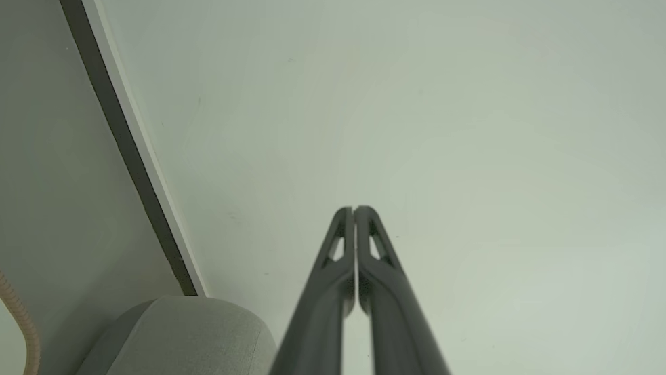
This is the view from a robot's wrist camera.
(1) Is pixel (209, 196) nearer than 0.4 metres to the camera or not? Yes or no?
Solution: no
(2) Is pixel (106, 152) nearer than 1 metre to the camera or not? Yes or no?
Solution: yes
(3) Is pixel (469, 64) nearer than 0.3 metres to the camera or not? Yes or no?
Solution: no
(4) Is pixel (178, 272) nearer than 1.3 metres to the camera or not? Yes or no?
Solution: yes
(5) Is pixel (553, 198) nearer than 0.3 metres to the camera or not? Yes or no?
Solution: no
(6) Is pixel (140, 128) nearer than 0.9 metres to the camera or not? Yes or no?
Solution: yes
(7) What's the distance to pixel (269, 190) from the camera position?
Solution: 0.747 metres
